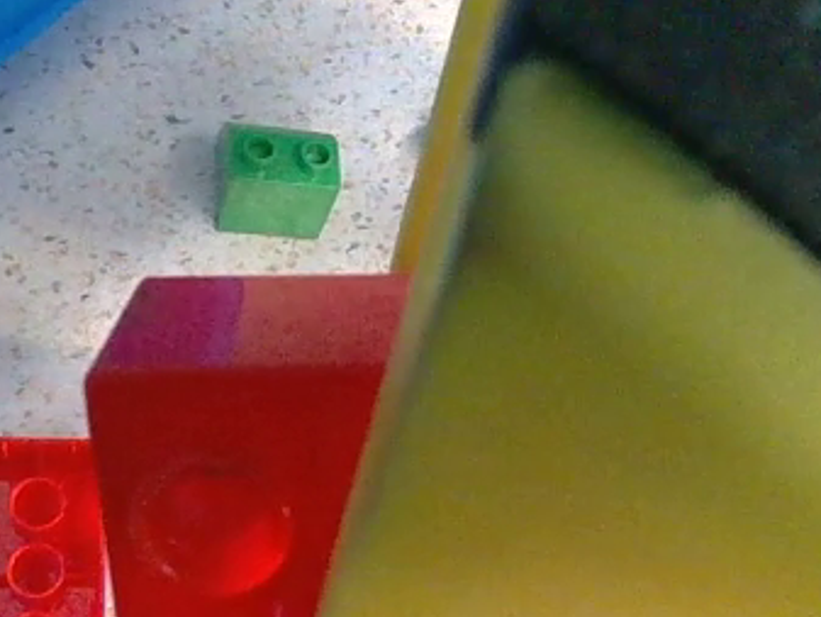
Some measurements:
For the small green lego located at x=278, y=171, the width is 3.3 centimetres.
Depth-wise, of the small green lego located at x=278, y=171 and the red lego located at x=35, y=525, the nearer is the red lego.
